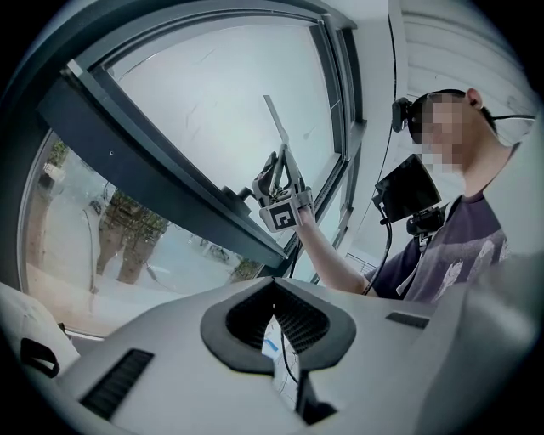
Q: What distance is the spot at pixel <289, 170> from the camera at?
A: 27.9 centimetres.
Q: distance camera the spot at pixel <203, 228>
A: 25.1 centimetres.
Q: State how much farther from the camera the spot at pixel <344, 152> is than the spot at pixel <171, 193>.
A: 54.6 centimetres.
